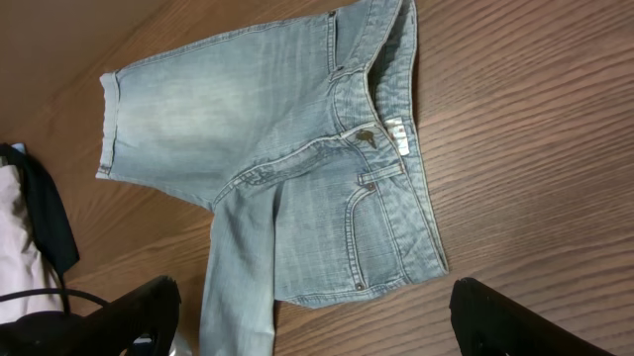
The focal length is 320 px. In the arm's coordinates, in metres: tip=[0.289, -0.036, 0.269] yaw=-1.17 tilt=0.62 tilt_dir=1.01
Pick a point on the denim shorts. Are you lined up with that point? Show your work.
Denim shorts: at (259, 125)
Where the gripper would land if it went straight down: (413, 224)
Error right in the picture ≈ -0.204 m
Error up in the picture ≈ 0.130 m
Picture right, in the arm's axes = (cos(yaw), sin(yaw)) = (cos(-1.17), sin(-1.17)) = (0.390, -0.921)
Picture up, in the arm's axes = (-sin(yaw), cos(yaw)) = (0.921, 0.390)
Move = error right × picture right + error up × picture up = -0.204 × (0.390, -0.921) + 0.130 × (0.921, 0.390) = (0.040, 0.239) m
New position = tip + move = (0.289, -0.036) + (0.040, 0.239) = (0.329, 0.203) m
Length of the move = √(0.040² + 0.239²) = 0.242 m
Lined up (within 0.02 m)? 0.242 ≥ 0.02, so no
